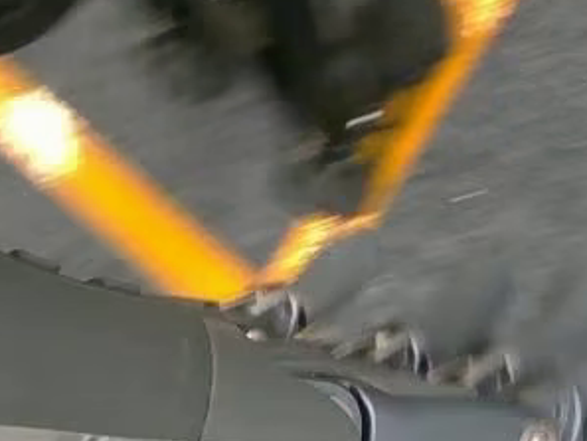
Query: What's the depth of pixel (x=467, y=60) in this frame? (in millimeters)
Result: approximately 746 mm
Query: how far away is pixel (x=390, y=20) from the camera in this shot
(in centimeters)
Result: approximately 75.4 cm
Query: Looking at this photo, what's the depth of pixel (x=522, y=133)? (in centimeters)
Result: approximately 72.2 cm
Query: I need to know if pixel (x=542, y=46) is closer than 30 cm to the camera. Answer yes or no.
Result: no
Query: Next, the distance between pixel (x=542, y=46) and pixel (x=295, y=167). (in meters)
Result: approximately 0.255 m
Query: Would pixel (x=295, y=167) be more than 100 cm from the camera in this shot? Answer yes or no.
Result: no
